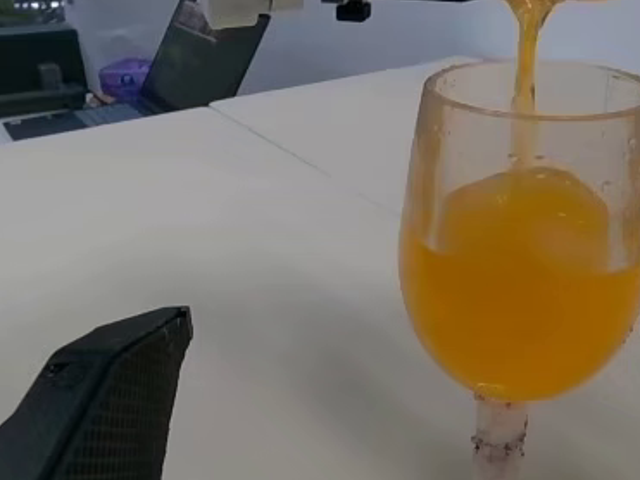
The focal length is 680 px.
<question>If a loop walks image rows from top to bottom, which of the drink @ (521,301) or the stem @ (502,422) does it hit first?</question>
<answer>The drink.</answer>
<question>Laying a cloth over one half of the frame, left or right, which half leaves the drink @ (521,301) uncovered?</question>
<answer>Left.</answer>
